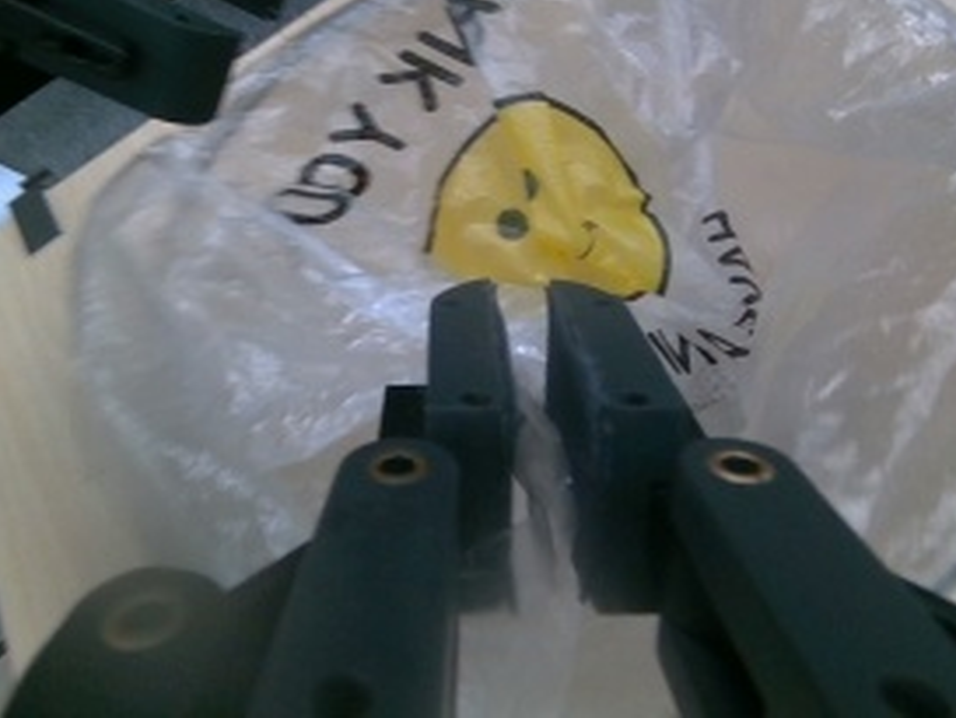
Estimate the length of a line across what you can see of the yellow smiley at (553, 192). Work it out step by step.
True size ≈ 4.7 cm
Edges: (441, 181), (647, 202)
Apparent size = √((647 - 441)² + (202 - 181)²) = 207 px
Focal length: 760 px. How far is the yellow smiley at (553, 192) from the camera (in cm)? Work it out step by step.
Distance from the camera = focal length × true size / apparent size = 760 × 4.7 / 207 = 17.3 cm
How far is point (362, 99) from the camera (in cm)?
17.7
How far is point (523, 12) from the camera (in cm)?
17.6
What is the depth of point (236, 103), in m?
0.173
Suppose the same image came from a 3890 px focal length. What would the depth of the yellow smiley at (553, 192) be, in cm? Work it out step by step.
Distance from the camera = focal length × true size / apparent size = 3890 × 4.7 / 207 = 88.3 cm
